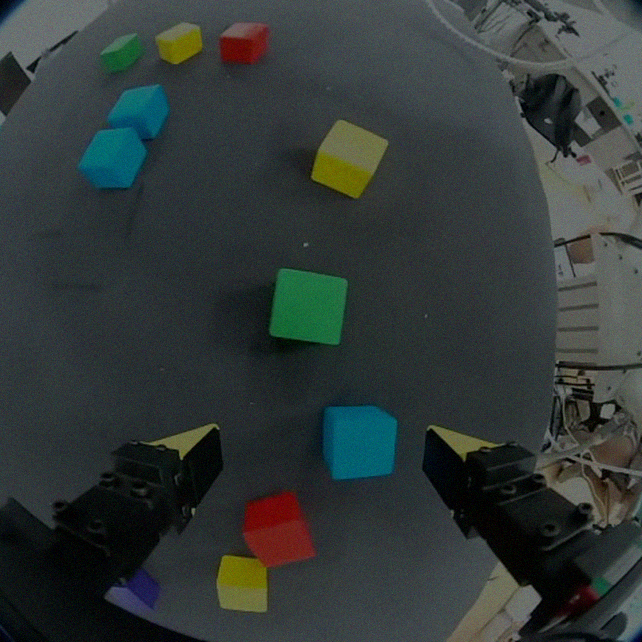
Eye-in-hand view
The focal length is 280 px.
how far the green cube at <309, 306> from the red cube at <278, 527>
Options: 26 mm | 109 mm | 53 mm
109 mm
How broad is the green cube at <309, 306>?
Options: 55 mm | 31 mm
31 mm
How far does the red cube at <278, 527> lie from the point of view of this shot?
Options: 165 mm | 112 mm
112 mm
